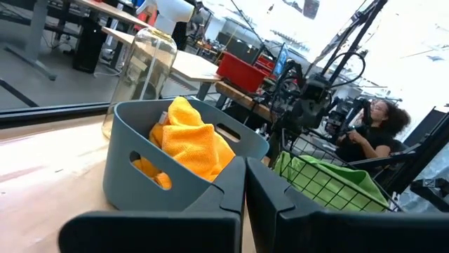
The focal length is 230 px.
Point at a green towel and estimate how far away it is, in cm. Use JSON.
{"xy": [320, 186], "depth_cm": 48.8}
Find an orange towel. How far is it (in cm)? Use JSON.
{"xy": [187, 139], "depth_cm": 31.0}
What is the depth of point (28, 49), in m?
2.56
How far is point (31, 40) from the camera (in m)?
2.53
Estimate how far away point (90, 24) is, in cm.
305.0
